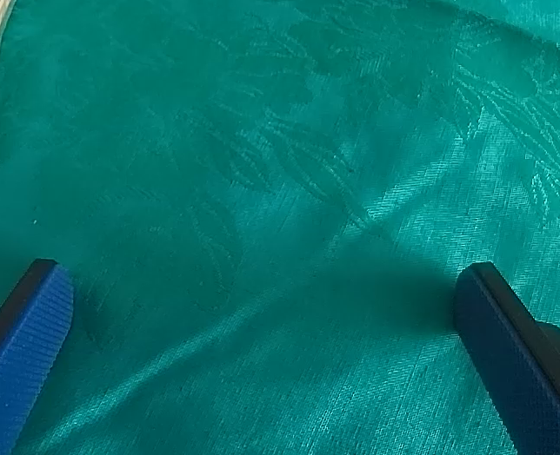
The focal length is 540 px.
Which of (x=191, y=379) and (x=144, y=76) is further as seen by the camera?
(x=144, y=76)

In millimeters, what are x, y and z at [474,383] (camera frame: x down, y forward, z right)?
(36, 111, 43)

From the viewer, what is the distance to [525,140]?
0.459 ft

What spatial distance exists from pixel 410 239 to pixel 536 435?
61 millimetres

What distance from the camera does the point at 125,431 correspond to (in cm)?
10.5

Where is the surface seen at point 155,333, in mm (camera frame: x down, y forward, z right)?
(24, 115, -27)

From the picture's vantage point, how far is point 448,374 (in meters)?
0.112

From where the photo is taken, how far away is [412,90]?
14.6 centimetres

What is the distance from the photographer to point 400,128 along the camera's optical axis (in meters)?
0.141

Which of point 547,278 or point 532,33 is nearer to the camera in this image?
point 547,278

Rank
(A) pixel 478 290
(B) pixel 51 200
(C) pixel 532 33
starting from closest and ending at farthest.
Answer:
(A) pixel 478 290 < (B) pixel 51 200 < (C) pixel 532 33

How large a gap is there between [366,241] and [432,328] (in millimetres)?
26

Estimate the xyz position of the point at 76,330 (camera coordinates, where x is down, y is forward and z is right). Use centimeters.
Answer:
(2.5, 11.4, -4.5)

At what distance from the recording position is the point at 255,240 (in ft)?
0.413

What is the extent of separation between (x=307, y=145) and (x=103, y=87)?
0.062 m

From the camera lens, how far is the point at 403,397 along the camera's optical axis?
0.361 feet

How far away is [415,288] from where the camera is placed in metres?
0.121

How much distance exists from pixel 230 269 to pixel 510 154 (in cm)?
8.1

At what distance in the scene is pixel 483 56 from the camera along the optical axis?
0.153 metres

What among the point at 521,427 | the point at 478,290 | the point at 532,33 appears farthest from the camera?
the point at 532,33

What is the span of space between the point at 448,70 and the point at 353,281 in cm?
7.3

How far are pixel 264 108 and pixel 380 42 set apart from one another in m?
0.044
